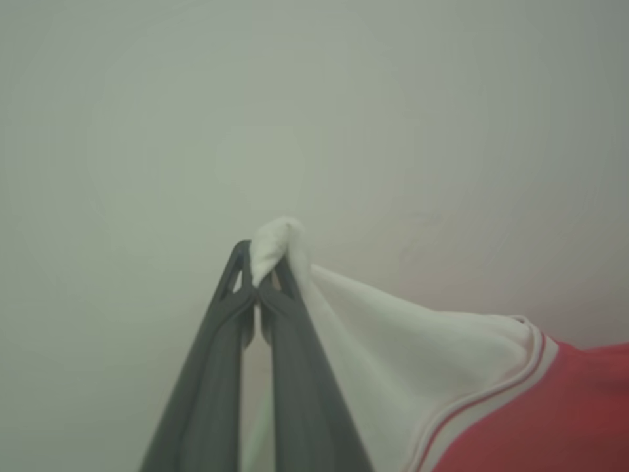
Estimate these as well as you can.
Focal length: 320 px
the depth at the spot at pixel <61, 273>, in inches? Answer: ~8.8 inches
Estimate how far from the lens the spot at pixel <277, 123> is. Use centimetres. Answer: ~22.4 centimetres
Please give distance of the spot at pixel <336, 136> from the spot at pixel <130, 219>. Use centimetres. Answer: ~16.2 centimetres
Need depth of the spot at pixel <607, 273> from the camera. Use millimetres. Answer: ~292 millimetres
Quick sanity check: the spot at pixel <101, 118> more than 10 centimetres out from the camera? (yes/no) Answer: yes
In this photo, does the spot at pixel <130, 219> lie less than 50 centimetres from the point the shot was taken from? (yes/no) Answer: yes
